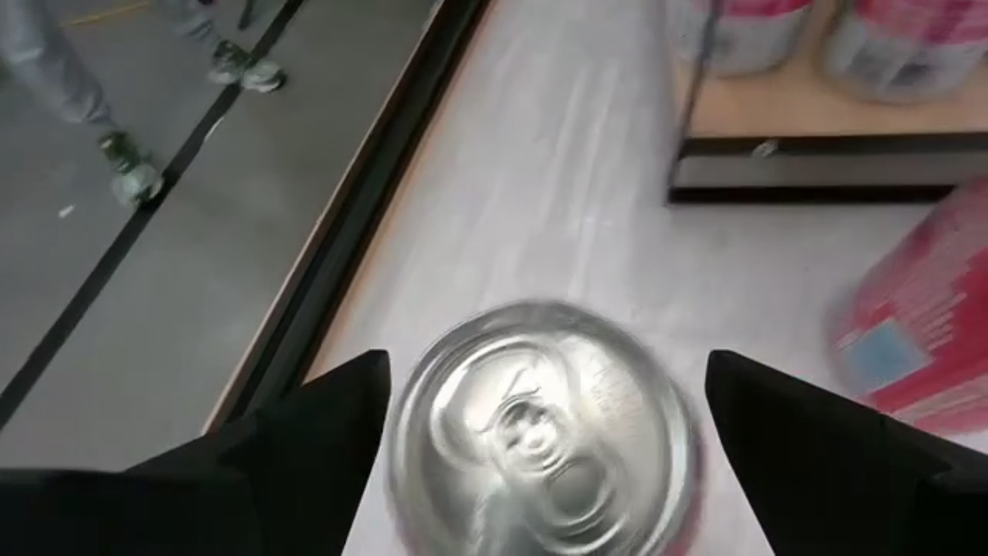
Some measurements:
Q: Which way should the wrist shift in the image, left or right, to go from hovering above the red can at (x=911, y=334) to hovering above the silver can at (x=541, y=434)? Format: JSON
A: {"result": "left"}
Q: Which side of the red can at (x=911, y=334) do I put my fingers on to slide it farther from the gripper, right or left, in the camera view? Format: JSON
A: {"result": "left"}
